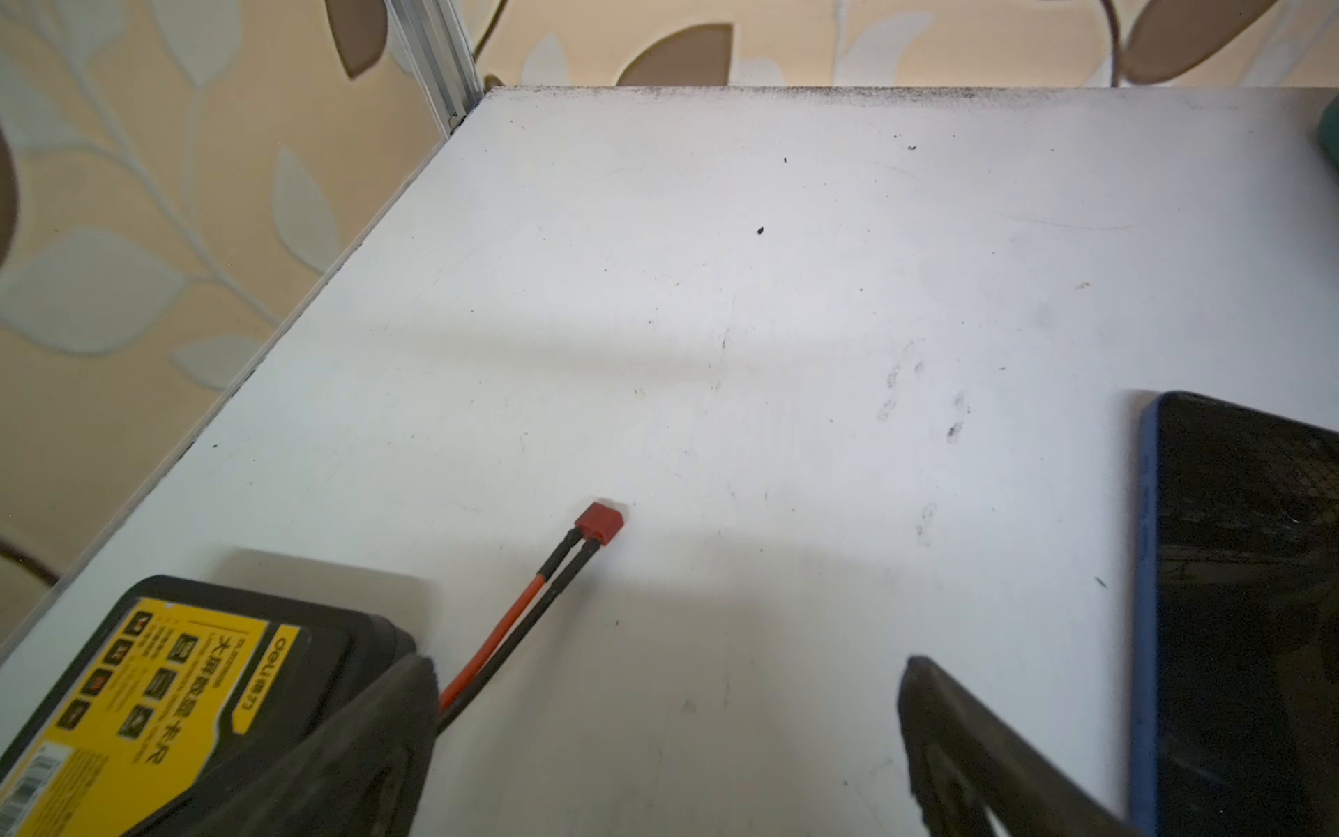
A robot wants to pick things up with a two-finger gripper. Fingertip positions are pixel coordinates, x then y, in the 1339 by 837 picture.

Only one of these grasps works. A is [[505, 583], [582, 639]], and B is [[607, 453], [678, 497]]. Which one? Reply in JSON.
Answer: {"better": "A", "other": "misses"}

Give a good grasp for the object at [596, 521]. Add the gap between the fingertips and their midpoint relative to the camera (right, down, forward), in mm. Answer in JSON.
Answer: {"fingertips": [[511, 573], [587, 632]], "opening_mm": 33, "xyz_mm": [-38, 55, 149]}

